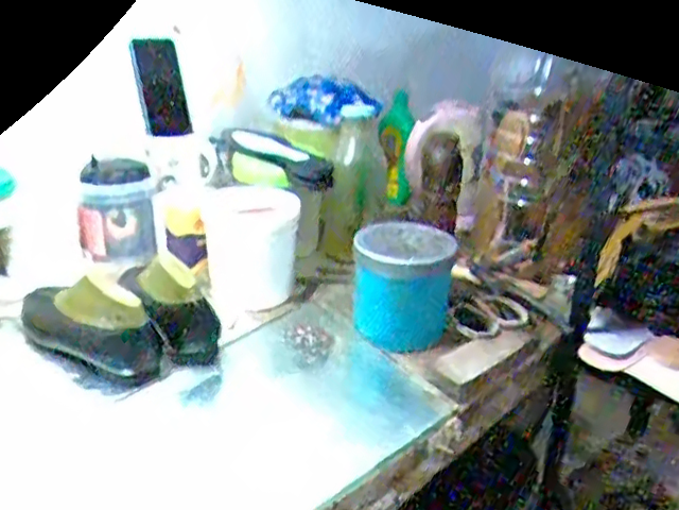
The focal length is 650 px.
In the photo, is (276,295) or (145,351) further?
(276,295)

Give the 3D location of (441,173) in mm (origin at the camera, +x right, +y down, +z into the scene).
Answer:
(168, -133, 1070)

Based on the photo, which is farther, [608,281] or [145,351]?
[608,281]

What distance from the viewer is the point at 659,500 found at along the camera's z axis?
2.914 feet

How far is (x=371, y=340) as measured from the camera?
82.6 cm

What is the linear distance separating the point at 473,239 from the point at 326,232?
10.75 inches

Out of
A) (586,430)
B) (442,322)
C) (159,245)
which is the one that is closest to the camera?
(442,322)

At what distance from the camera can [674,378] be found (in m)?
0.782

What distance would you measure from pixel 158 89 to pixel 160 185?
0.160 m

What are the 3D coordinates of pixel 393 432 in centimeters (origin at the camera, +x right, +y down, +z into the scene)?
(5.9, 19.7, 72.1)

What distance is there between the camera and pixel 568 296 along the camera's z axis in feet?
2.990

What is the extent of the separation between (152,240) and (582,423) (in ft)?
2.213

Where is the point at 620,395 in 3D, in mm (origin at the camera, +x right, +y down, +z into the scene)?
(350, 176, 813)

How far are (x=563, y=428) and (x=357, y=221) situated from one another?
411 mm

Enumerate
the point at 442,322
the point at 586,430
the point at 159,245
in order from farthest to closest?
1. the point at 159,245
2. the point at 586,430
3. the point at 442,322

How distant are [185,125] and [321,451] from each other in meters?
0.589

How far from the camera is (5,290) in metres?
0.922

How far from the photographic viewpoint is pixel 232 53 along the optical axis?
1.077m

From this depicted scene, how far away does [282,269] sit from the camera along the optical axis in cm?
89.2

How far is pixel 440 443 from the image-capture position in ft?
2.205

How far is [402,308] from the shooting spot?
0.790 metres

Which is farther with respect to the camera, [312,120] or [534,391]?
[312,120]

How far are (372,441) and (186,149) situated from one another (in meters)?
0.585
